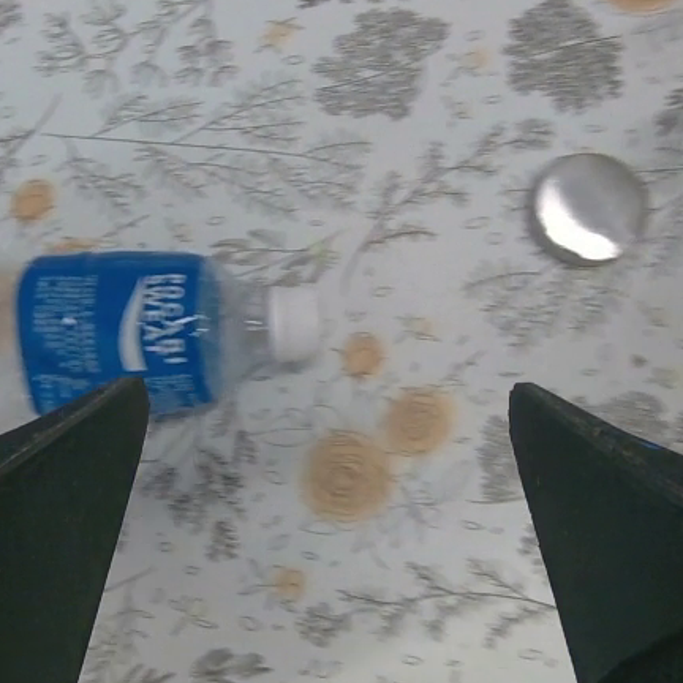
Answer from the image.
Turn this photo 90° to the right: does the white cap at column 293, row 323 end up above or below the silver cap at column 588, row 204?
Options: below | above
above
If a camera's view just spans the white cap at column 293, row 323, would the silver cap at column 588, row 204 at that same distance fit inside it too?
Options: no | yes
no
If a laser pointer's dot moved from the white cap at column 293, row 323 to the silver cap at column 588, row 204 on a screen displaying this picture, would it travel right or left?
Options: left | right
right
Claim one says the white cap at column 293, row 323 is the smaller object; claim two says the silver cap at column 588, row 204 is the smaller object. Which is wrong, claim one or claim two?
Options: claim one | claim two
claim two
